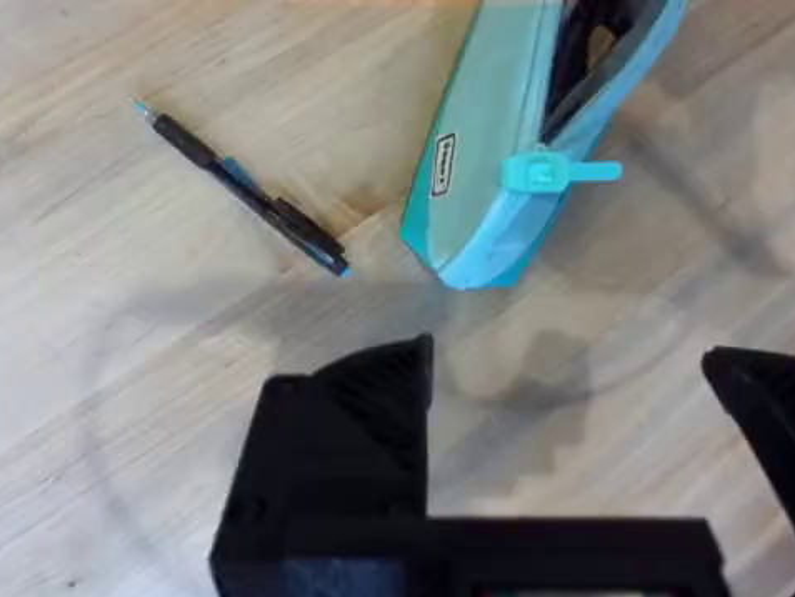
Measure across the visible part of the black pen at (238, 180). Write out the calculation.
True size: about 14.6 cm
Endpoints: (138, 100), (347, 268)
Size in pixels = sqrt((347 - 138)^2 + (268 - 100)^2) = 268 px
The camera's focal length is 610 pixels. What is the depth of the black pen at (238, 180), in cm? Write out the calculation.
Depth = focal length * true size / size in pixels = 610 * 14.6 / 268 = 33.2 cm
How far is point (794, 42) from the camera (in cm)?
43.0
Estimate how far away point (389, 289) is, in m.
0.356
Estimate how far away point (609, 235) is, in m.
0.389
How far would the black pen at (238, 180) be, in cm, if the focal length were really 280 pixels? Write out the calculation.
Depth = focal length * true size / size in pixels = 280 * 14.6 / 268 = 15.3 cm
